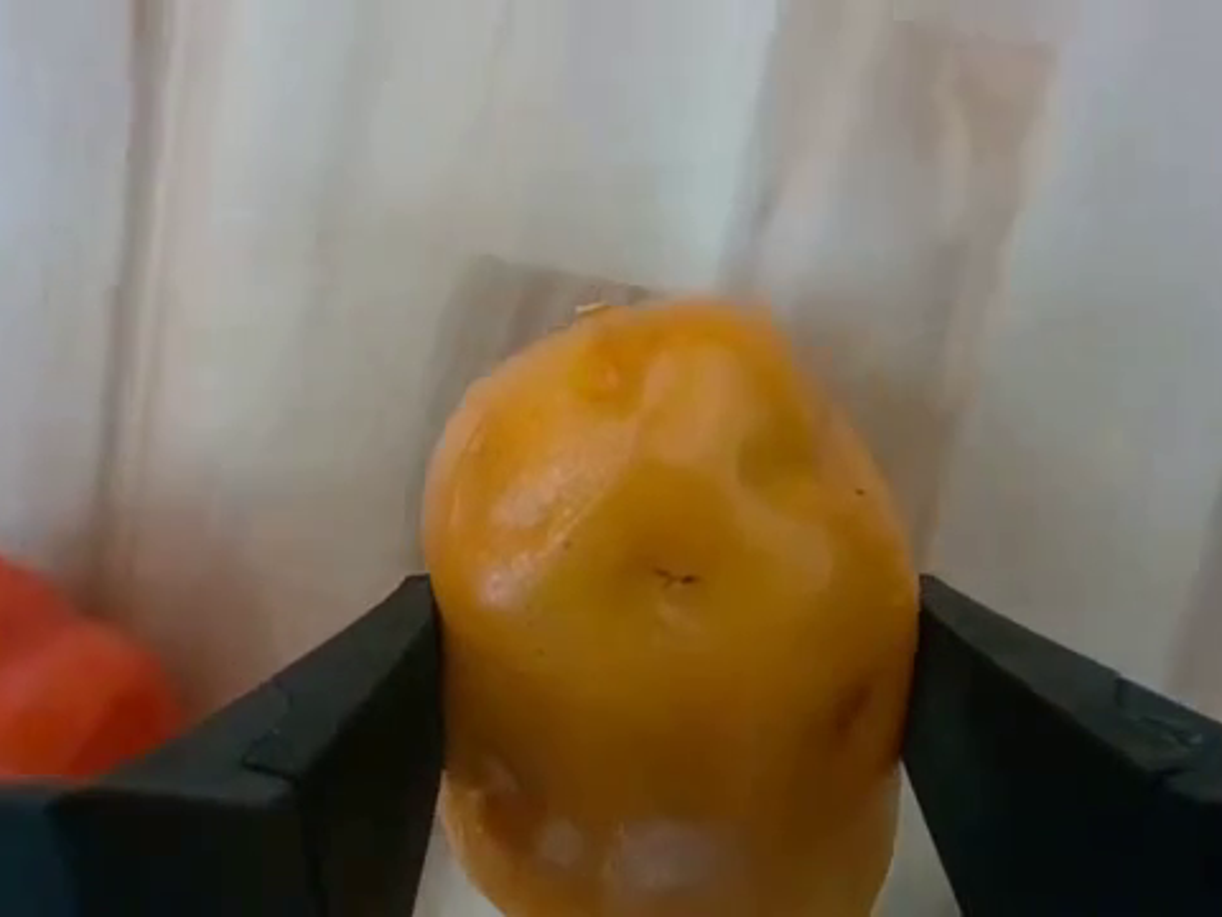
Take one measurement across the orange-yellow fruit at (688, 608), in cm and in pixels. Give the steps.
True size ~ 5.3 cm
Edge pixels: (439, 608), (915, 608)
Size in pixels = 915 - 439 = 476 px
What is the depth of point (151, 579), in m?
0.149
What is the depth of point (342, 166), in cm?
13.6
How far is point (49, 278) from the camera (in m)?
0.142
